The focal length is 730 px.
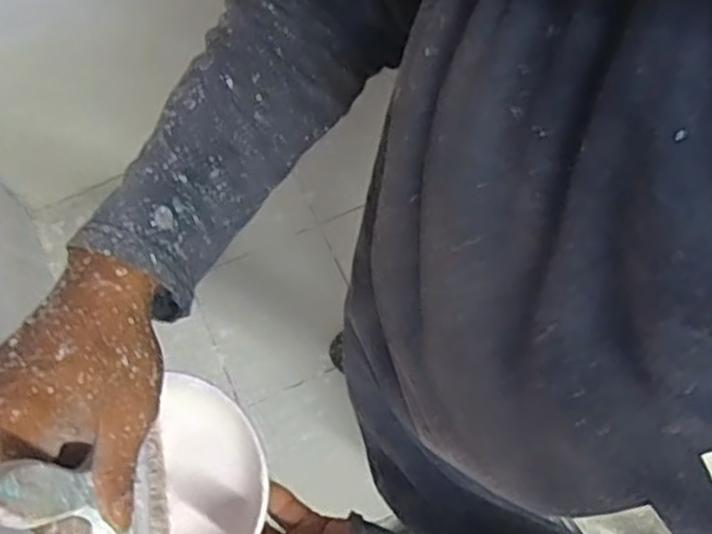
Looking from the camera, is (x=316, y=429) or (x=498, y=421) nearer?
(x=498, y=421)

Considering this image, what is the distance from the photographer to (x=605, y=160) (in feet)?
0.71

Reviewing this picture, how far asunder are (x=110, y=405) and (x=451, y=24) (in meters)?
0.23

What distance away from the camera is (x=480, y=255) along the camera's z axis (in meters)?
0.28

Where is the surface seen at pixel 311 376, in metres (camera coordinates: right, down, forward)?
(-0.095, 0.229, 1.522)

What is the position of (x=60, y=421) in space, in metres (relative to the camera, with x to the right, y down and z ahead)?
(-0.138, 0.073, 0.330)

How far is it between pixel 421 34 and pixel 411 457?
345 mm

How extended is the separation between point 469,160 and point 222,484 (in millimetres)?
299

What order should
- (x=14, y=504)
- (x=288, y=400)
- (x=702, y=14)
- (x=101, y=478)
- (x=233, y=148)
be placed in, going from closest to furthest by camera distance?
1. (x=702, y=14)
2. (x=14, y=504)
3. (x=101, y=478)
4. (x=233, y=148)
5. (x=288, y=400)

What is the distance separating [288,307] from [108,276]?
1.20 m

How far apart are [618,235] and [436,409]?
0.540 feet

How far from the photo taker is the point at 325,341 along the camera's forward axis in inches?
61.47

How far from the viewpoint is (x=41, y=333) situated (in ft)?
1.14

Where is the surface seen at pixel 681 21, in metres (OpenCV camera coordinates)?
(0.079, -0.060, 0.190)

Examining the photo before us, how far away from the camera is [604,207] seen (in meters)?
0.22

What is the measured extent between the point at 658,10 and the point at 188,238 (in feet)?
0.86

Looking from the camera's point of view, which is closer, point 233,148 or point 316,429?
point 233,148

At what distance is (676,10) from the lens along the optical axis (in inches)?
7.50

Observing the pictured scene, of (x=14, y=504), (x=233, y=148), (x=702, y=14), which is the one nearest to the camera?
(x=702, y=14)

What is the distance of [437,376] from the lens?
1.125 feet

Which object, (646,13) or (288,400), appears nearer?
(646,13)

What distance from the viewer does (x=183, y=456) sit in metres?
0.48

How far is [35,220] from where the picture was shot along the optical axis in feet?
5.13
